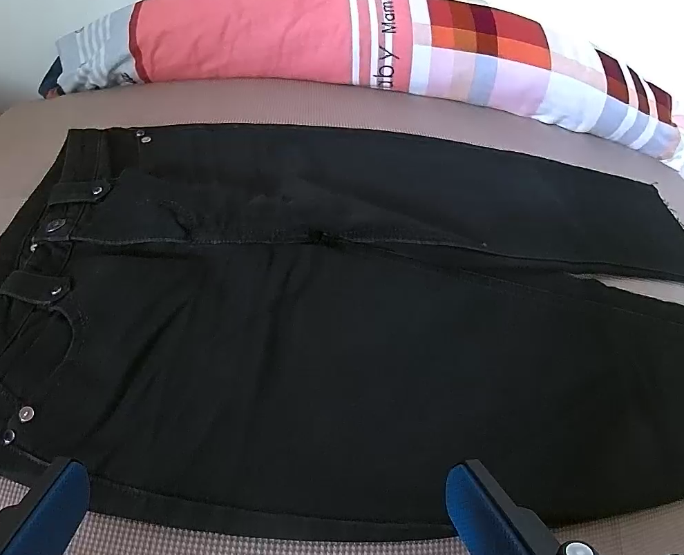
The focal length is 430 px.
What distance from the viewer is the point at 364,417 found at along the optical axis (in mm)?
222

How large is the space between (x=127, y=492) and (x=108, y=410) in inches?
1.95

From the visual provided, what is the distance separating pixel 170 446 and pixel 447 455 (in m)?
0.150

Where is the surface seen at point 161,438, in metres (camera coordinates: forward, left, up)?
(0.197, 0.094, -0.085)

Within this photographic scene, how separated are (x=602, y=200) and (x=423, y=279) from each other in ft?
0.983

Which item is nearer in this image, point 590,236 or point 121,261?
point 121,261

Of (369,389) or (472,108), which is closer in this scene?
(369,389)

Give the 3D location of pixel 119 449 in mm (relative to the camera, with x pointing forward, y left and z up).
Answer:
(189, 116, -90)

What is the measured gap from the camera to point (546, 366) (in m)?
0.258

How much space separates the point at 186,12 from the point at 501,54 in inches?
15.74

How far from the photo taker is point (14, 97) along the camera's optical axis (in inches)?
21.57

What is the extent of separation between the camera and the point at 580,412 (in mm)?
238

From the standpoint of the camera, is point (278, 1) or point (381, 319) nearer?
point (381, 319)

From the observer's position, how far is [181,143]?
0.379 m

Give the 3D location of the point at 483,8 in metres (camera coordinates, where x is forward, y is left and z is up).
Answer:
(0.450, -0.198, 0.350)

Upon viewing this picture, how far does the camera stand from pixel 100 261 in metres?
0.262

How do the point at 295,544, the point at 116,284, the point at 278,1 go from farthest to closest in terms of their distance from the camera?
the point at 278,1 > the point at 116,284 > the point at 295,544

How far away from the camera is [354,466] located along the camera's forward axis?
0.666 feet

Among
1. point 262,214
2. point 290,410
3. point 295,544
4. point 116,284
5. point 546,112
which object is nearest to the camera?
point 295,544

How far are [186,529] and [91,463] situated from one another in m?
0.064

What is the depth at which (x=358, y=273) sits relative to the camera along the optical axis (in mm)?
288

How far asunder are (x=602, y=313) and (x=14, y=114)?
2.512 feet

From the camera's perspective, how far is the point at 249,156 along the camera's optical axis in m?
0.361
